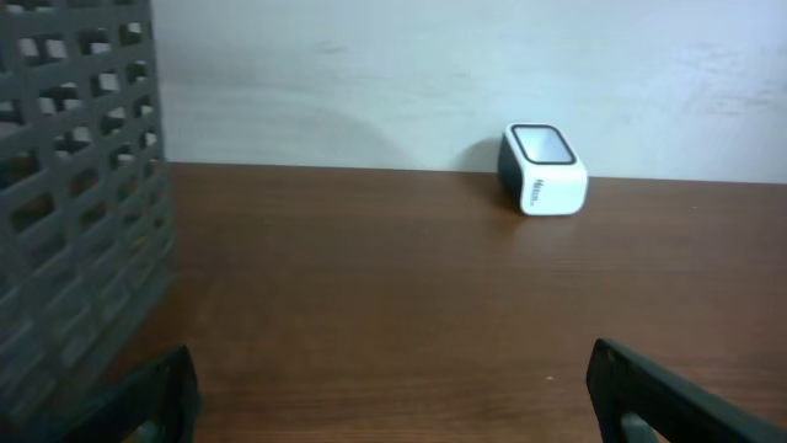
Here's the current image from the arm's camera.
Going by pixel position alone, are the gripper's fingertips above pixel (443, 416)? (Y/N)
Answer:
Y
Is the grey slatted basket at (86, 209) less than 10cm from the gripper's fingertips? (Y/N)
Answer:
N
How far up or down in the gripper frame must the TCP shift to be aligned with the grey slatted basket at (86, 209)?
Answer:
down 2.2cm
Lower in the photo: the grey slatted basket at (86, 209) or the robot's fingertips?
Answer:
the robot's fingertips
